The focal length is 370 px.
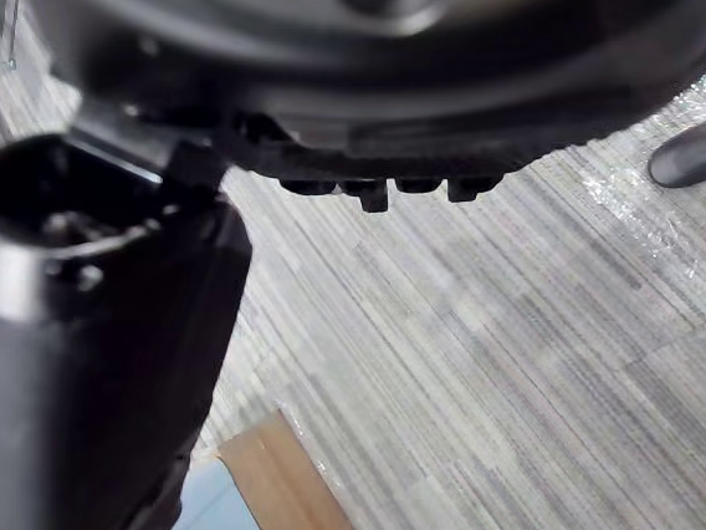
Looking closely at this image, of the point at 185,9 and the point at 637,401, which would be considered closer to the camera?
the point at 185,9

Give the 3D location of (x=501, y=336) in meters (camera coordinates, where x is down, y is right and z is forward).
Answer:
(0.132, 0.271, 0.680)

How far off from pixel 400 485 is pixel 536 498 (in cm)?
33.5

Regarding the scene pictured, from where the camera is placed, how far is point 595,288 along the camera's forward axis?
0.57 m

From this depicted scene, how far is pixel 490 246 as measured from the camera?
0.65 meters

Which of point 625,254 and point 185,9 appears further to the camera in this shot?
point 625,254

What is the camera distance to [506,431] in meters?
0.73

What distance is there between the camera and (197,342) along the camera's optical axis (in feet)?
0.20

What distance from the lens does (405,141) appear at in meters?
0.06

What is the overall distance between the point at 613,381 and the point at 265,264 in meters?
0.79

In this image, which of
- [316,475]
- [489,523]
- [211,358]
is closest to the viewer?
[211,358]

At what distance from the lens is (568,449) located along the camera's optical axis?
0.67 metres

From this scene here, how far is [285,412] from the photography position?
3.700 feet

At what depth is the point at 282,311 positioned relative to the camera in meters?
1.02

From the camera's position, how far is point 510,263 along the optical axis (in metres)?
0.63

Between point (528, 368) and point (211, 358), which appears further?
point (528, 368)

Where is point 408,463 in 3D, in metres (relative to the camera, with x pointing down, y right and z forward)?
(0.482, 0.135, 0.907)

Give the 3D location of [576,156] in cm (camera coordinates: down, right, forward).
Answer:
(-15.7, 32.5, 54.2)

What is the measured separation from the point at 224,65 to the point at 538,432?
2.663 ft

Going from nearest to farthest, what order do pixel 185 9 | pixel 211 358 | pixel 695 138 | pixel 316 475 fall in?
1. pixel 185 9
2. pixel 211 358
3. pixel 695 138
4. pixel 316 475

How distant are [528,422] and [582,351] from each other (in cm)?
18.4

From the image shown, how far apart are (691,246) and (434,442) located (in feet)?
2.01

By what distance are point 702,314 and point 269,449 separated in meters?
0.98
